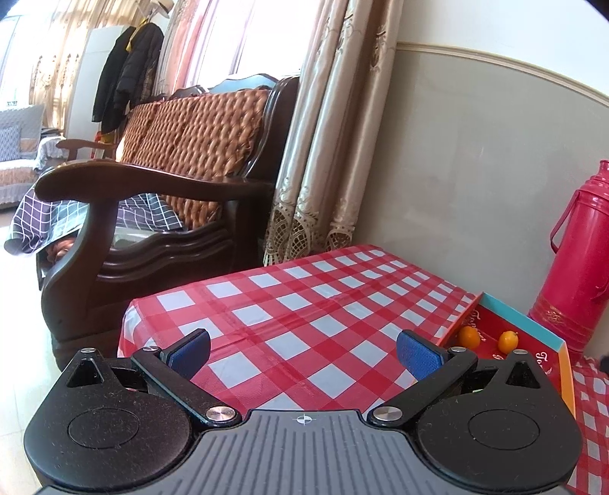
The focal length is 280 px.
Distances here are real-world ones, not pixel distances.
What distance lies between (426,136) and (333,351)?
21.67 inches

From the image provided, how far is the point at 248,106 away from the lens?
28.90 inches

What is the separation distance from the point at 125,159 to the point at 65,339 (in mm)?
1287

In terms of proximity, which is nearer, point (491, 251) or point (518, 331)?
point (518, 331)

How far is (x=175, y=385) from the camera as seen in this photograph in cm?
7.1

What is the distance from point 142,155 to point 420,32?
1288mm

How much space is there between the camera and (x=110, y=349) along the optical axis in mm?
534

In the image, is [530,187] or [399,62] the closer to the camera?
[530,187]

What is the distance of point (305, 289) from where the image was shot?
1.224ft

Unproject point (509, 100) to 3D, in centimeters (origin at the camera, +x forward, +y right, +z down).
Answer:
(42.4, 45.0, -35.8)

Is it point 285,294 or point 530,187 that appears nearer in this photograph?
point 285,294

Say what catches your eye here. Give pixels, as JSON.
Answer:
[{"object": "wooden armchair", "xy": [152, 198]}]

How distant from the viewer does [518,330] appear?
32.6cm

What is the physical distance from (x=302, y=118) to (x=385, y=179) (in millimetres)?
248

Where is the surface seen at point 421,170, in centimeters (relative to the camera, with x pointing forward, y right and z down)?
(59.5, 27.2, -21.6)

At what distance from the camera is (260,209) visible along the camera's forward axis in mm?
724

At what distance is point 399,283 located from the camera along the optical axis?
1.560 feet

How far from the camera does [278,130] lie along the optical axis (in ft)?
2.27
